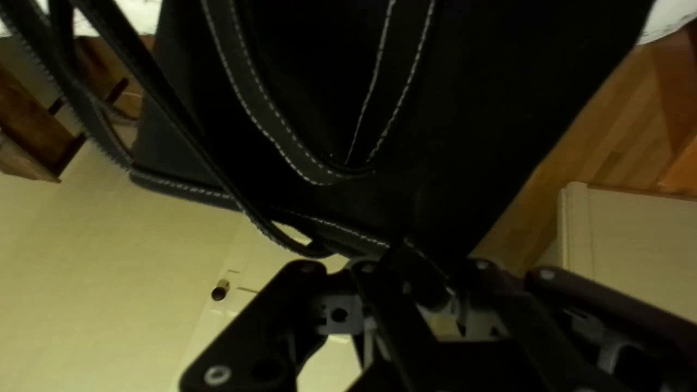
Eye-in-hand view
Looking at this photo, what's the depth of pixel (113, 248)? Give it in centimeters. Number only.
177.2
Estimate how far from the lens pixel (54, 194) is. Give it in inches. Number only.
75.8
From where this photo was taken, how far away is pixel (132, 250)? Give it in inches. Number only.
69.5
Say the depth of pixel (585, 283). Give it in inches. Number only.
4.6
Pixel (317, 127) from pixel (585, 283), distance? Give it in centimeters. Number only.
11.1
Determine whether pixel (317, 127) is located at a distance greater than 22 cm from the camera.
no
